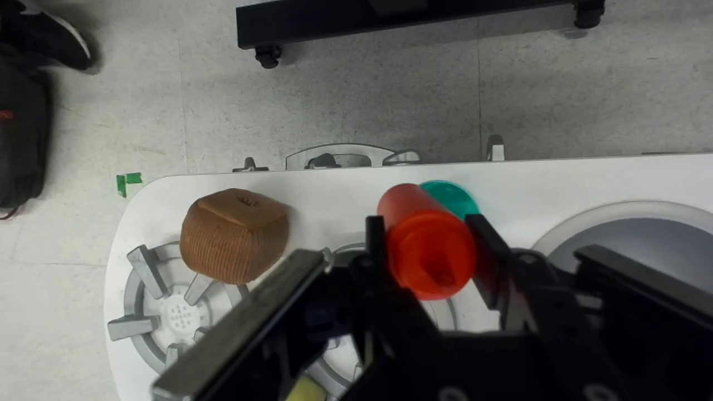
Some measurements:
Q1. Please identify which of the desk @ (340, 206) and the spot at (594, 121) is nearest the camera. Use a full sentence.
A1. In this photo, of the desk @ (340, 206) and the spot at (594, 121), the one closer to the camera is the desk @ (340, 206).

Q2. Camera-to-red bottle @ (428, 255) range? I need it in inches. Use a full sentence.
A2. Measured from the camera, the red bottle @ (428, 255) is 5.8 inches away.

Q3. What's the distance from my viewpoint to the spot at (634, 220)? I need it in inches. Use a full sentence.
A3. In this image, the depth of the spot at (634, 220) is roughly 10.4 inches.

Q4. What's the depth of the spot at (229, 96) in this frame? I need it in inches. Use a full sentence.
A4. From the lens, the spot at (229, 96) is about 33.6 inches away.

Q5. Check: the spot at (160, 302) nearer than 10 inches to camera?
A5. No

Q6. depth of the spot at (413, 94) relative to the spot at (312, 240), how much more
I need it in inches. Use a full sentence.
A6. From the viewpoint, the spot at (413, 94) is farther than the spot at (312, 240) by approximately 15.8 inches.

